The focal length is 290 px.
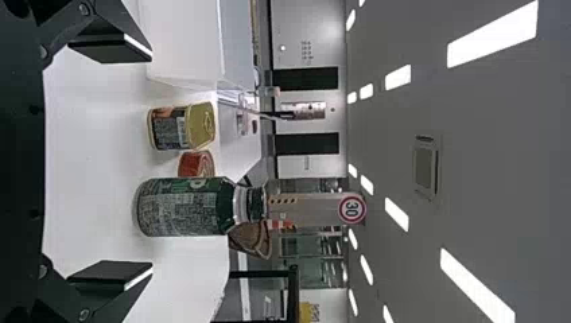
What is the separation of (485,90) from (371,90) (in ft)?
13.480

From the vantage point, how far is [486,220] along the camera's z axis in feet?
8.881

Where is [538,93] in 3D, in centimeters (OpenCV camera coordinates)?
(179.0, -48.2, 209.4)

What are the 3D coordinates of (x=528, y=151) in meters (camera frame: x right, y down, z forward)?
(1.806, -0.066, 2.195)

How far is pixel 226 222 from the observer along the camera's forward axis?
0.298 m

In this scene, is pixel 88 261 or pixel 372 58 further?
pixel 372 58

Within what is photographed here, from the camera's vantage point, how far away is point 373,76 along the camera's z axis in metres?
6.359

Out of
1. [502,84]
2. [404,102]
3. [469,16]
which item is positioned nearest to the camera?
[502,84]

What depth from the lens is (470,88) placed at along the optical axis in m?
2.879

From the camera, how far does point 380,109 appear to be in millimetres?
5950

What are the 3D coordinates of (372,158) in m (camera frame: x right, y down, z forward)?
(1.848, -0.046, 6.579)

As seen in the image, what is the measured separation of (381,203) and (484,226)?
3.215 metres

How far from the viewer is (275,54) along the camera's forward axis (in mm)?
9167

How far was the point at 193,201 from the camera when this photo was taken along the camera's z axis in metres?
0.292

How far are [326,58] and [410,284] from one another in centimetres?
691.4

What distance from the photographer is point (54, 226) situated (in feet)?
0.652

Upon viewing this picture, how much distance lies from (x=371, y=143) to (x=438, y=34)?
11.155ft

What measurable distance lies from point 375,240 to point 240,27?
6.624 metres

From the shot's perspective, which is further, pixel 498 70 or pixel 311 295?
pixel 311 295

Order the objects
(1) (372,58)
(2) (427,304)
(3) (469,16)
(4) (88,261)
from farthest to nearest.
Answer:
(1) (372,58) → (2) (427,304) → (3) (469,16) → (4) (88,261)

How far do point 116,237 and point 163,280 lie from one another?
0.374 ft

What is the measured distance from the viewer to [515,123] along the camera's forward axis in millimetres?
2318

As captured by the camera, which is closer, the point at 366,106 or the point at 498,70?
the point at 498,70
